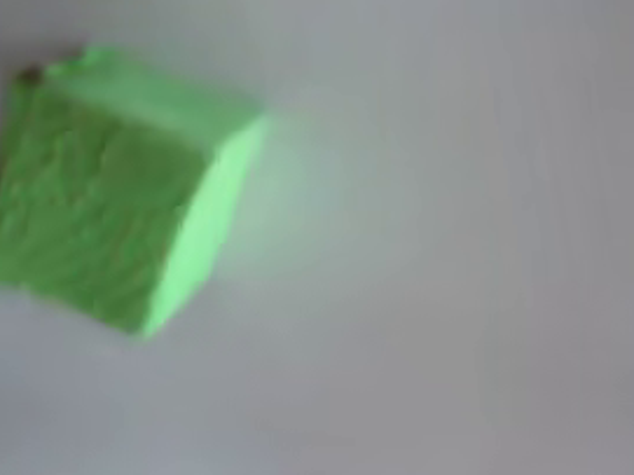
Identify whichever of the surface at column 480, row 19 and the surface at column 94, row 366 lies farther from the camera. surface at column 94, row 366
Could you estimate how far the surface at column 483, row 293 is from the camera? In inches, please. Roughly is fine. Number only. 5
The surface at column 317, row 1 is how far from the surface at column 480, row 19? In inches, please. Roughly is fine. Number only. 1
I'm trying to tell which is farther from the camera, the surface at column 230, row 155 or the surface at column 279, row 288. surface at column 279, row 288
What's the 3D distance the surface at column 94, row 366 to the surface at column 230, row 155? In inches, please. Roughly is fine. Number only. 2
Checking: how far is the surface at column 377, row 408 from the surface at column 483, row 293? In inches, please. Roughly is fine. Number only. 1
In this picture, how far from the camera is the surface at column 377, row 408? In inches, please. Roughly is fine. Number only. 5
